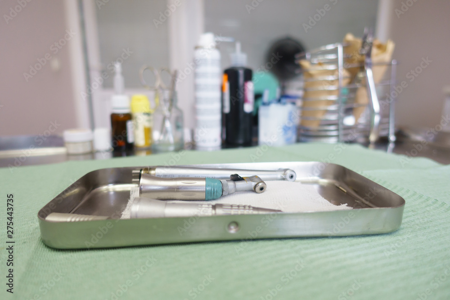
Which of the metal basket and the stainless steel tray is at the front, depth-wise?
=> stainless steel tray
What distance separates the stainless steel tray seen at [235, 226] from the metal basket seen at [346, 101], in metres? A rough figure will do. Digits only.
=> 0.36
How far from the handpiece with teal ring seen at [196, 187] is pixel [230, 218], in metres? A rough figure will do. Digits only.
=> 0.04
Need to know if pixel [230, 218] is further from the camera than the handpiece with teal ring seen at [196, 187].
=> no
